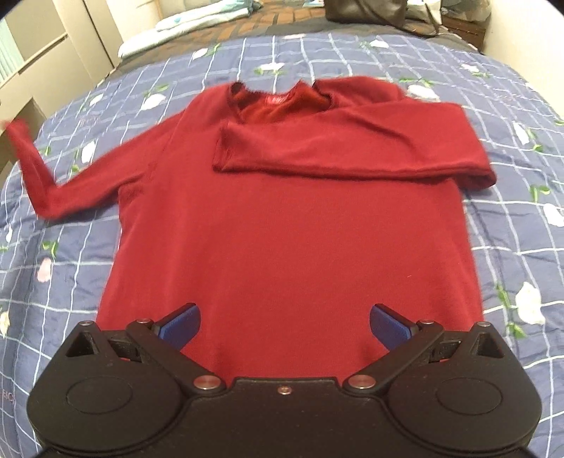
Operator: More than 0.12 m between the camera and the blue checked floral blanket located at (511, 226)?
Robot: yes
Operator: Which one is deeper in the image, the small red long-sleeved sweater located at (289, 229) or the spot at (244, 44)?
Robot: the spot at (244, 44)
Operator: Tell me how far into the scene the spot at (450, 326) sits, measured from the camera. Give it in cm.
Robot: 17.5 cm
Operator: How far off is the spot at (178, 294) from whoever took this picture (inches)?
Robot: 8.5 in
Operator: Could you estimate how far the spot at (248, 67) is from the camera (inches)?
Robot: 16.5 in
